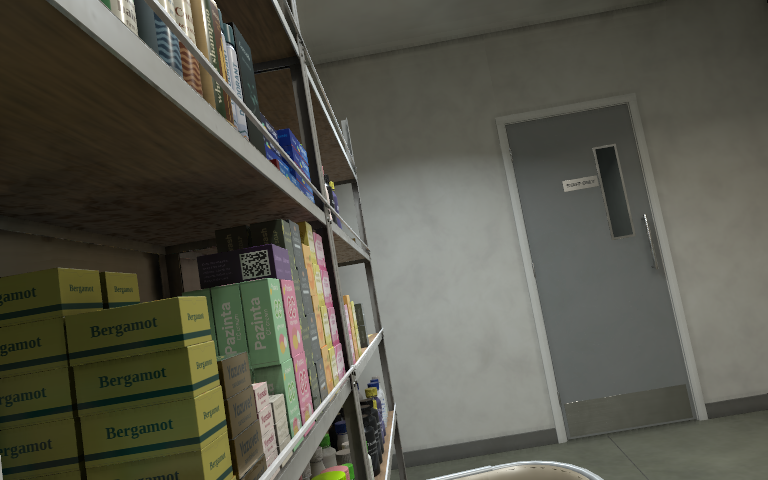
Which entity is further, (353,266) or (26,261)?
(353,266)

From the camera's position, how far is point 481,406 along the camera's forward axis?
3.343 metres

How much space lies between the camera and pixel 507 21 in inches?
136.08

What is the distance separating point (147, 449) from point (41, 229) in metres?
0.635

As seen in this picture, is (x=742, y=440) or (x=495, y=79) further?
(x=495, y=79)

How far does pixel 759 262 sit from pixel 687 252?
433mm

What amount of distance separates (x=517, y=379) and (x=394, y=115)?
6.024 ft

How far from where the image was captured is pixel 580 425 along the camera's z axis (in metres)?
3.306

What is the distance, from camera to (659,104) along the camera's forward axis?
11.397 ft

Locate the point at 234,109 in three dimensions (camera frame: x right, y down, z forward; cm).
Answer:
(-19.8, -17.3, 72.4)

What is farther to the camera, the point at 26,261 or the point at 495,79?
the point at 495,79

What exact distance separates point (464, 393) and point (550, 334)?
643mm

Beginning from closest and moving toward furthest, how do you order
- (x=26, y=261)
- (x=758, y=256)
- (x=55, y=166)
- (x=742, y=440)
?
(x=55, y=166) < (x=26, y=261) < (x=742, y=440) < (x=758, y=256)

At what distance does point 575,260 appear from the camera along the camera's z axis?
3.404 meters

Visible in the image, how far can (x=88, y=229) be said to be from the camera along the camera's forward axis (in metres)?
1.012

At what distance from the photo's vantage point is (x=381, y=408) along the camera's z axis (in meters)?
2.281

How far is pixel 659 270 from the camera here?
337.5 centimetres

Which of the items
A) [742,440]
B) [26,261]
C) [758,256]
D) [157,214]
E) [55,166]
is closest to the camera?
[55,166]

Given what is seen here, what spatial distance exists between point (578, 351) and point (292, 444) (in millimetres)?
3059

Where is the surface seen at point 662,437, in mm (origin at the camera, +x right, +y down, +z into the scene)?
(1573, 1115, 3083)

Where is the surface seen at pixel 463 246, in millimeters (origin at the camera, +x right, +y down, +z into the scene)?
(501, 41, 3443)

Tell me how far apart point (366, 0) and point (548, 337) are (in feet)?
7.324

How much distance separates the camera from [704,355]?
3.313 metres
